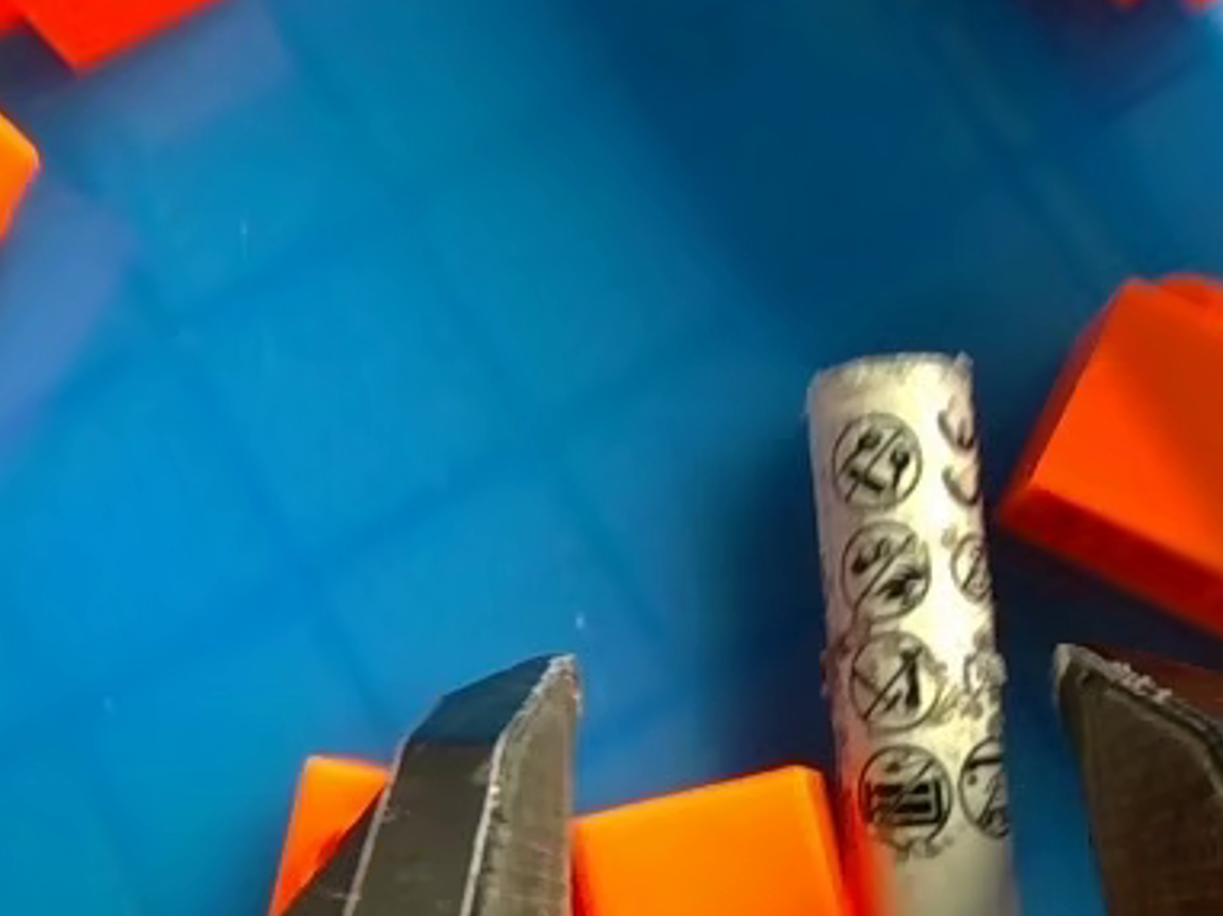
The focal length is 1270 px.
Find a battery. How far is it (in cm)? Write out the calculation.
Location: (917, 654)
Edge pixels: (823, 666), (995, 647)
Apparent size = √((995 - 823)² + (666 - 647)²) = 173 px
Actual size ≈ 1.4 cm
Depth = focal length × actual size / apparent size = 1270 × 1.4 / 173 = 10.3 cm
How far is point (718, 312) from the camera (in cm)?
11.7
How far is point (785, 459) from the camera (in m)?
0.115
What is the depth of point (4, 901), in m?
0.110
